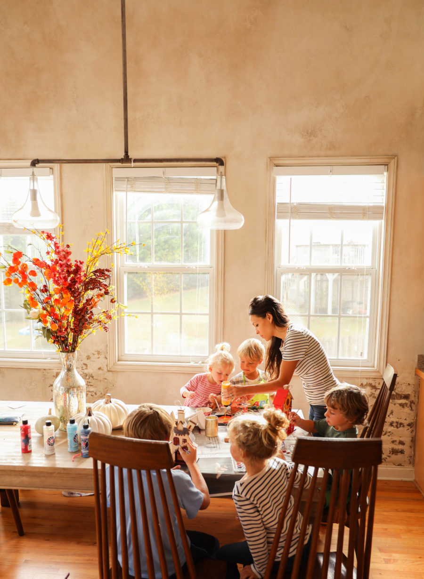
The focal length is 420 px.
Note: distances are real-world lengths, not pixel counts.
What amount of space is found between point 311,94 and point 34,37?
6.98 ft

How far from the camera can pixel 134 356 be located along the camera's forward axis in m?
3.46

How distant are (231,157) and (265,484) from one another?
2.35 metres

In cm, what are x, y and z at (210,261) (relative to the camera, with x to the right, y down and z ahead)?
(-1, -22, 338)

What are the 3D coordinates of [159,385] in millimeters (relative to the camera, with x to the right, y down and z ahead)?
(-419, 775, 3389)

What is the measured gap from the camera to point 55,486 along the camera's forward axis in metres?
1.96

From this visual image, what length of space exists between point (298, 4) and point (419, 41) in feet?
2.91

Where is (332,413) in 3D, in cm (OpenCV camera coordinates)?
(57, 58, 199)

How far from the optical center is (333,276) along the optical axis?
3.31 meters

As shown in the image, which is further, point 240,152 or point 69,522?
point 240,152

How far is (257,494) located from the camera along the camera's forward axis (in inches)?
59.0

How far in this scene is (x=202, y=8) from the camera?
3035 millimetres

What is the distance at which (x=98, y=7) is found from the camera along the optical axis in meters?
3.11

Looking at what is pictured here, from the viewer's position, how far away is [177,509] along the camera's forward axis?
51.4 inches

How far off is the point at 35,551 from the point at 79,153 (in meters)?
2.67

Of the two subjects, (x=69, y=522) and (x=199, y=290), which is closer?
(x=69, y=522)

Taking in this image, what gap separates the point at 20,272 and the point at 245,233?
5.51 feet

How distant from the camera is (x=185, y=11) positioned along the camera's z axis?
10.0 ft

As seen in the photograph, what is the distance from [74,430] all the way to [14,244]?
6.79 ft

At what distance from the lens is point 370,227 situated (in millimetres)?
3244
